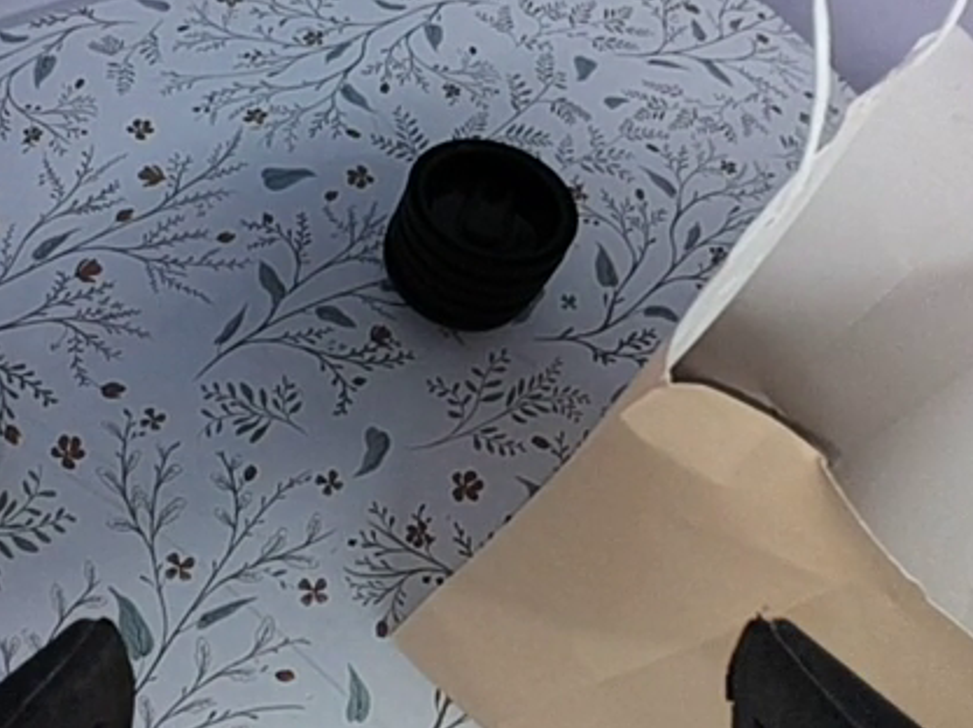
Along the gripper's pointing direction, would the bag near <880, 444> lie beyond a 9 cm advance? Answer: Yes.
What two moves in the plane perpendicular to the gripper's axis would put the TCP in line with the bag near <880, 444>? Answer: 20.8 cm to the right, then 12.5 cm down.
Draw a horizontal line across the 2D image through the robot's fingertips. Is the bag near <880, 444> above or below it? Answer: Above.
